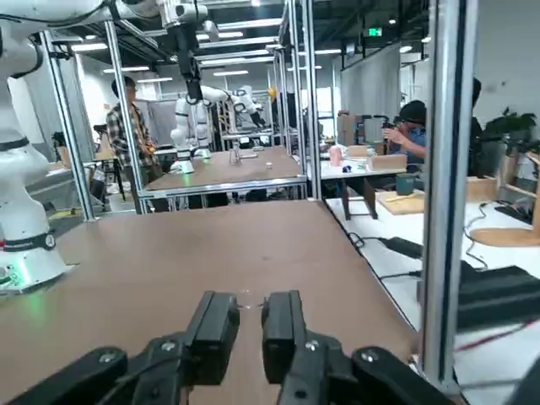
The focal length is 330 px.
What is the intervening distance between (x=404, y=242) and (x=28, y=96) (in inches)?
227.04

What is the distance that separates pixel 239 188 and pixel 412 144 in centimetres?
136.7

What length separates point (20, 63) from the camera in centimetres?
89.6

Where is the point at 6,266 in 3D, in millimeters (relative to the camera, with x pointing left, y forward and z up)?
(776, 942, -176)

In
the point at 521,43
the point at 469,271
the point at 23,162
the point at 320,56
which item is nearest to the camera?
the point at 469,271

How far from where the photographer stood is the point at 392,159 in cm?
249.8

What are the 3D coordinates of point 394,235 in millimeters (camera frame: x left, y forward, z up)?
(-432, 1155, -106)

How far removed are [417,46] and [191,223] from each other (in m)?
6.379

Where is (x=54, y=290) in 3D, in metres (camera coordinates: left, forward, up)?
(0.643, 0.953, -0.250)

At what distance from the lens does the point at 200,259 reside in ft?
3.550

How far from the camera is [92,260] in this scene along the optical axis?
3.815ft

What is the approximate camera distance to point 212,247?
1.175 m

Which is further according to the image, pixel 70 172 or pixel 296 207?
pixel 70 172

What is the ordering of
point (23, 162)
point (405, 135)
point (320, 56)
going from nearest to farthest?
point (23, 162) < point (405, 135) < point (320, 56)

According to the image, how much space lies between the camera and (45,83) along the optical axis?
488.0 centimetres

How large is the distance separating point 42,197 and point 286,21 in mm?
3822

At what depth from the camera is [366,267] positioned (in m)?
0.917

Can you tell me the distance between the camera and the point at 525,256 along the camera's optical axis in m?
0.921

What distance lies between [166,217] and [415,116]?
7.423 feet

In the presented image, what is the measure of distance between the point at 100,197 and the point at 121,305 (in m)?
5.018

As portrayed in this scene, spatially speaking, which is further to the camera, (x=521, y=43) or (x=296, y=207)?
(x=521, y=43)

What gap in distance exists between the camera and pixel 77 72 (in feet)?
17.805

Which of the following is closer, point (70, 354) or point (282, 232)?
point (70, 354)
